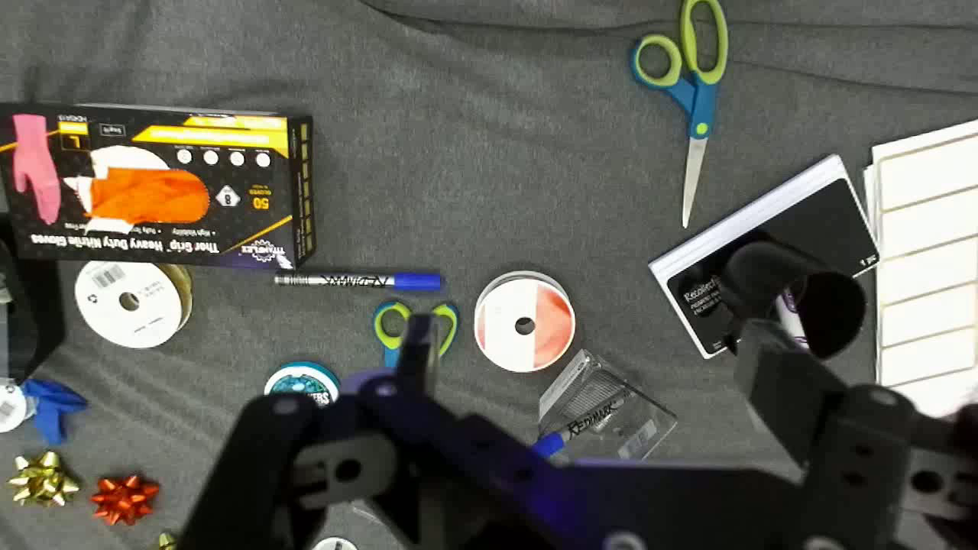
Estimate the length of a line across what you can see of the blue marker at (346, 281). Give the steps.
Physical span ~ 16.7 cm
Edge pixels: (274, 281), (441, 282)
Apparent span = sqrt((441 - 274)**2 + (282 - 281)**2) = 167 px
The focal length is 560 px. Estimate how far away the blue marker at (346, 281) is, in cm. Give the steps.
Distance from the camera = focal length * physical span / apparent span = 560 * 16.7 / 167 = 56.0 cm
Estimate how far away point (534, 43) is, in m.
0.49
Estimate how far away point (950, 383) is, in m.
0.62
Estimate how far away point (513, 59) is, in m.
0.50
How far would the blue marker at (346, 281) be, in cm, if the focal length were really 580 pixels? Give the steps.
Distance from the camera = focal length * physical span / apparent span = 580 * 16.7 / 167 = 58.0 cm
